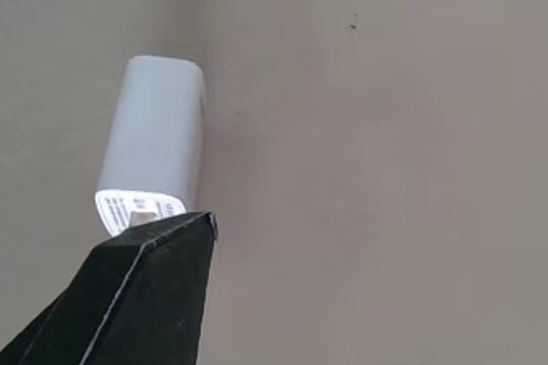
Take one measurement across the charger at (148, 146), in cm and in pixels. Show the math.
Actual size: about 2.6 cm
Edge pixels: (110, 140), (199, 155)
Apparent size = sqrt((199 - 110)^2 + (155 - 140)^2) = 90 px
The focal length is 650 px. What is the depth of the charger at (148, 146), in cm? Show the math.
Distance = focal length * actual size / apparent size = 650 * 2.6 / 90 = 18.8 cm
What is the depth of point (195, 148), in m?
0.20
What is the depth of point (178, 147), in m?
0.19
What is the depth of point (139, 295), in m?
0.07
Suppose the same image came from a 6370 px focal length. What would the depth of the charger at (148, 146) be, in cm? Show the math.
Distance = focal length * actual size / apparent size = 6370 * 2.6 / 90 = 184.0 cm
